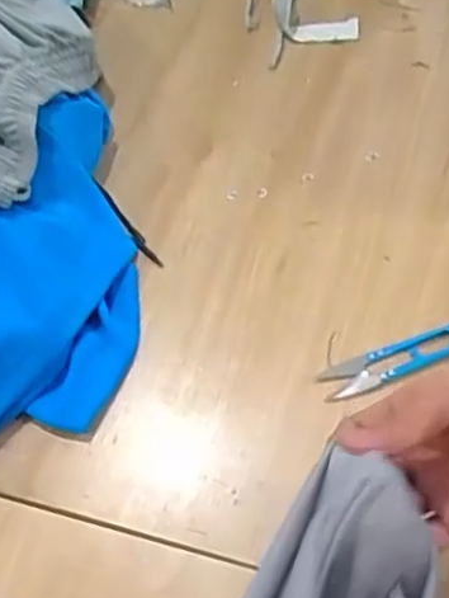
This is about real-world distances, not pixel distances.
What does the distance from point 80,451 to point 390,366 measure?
0.782 ft

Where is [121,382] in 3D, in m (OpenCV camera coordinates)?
(-0.079, 0.065, 0.597)

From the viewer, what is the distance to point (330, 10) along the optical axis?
0.856 metres

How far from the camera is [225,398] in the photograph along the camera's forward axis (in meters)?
0.586

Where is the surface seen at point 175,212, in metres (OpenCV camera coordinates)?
(-0.044, -0.077, 0.702)

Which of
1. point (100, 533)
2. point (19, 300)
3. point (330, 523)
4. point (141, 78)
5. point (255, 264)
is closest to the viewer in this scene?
point (330, 523)

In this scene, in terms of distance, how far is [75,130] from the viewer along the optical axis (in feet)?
2.333

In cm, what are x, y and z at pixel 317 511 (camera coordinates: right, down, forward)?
(4.7, 10.7, 38.9)

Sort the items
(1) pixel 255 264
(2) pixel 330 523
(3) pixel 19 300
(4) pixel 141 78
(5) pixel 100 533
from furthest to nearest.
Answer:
1. (4) pixel 141 78
2. (1) pixel 255 264
3. (3) pixel 19 300
4. (5) pixel 100 533
5. (2) pixel 330 523

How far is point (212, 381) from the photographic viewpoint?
23.43 inches

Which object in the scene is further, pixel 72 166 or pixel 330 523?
pixel 72 166

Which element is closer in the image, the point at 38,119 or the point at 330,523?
the point at 330,523

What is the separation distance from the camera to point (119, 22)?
892mm

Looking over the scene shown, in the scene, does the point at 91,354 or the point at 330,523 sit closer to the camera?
the point at 330,523

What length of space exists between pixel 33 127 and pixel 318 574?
434 millimetres

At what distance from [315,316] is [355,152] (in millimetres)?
192

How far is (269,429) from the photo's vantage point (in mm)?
566

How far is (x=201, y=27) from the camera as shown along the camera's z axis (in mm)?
870

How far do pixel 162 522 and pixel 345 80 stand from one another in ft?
1.587

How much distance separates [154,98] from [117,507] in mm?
429

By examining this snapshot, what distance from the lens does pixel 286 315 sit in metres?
0.623

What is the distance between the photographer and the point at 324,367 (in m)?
0.590

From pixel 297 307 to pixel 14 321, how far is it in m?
0.220
